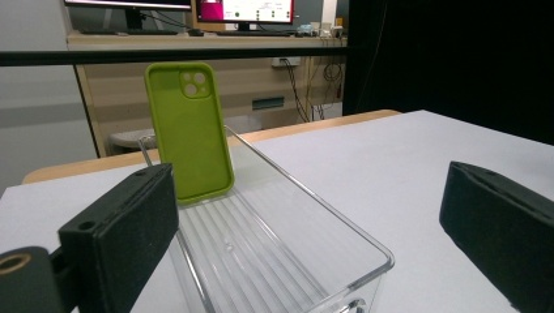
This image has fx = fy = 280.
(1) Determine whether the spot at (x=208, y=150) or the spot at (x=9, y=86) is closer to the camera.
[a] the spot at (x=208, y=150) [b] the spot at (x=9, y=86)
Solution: [a]
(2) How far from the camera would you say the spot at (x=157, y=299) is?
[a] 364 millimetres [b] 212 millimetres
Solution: [b]
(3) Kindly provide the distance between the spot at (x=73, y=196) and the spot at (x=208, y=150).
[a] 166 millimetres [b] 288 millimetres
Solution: [a]
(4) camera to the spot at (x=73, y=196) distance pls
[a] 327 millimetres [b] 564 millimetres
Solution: [a]
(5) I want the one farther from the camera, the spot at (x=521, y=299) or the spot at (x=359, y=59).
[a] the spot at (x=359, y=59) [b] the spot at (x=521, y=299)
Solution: [a]
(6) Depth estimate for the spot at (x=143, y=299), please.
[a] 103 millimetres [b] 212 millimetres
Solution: [b]
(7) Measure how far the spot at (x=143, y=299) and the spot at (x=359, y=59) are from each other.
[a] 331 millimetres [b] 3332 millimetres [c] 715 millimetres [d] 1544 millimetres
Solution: [d]
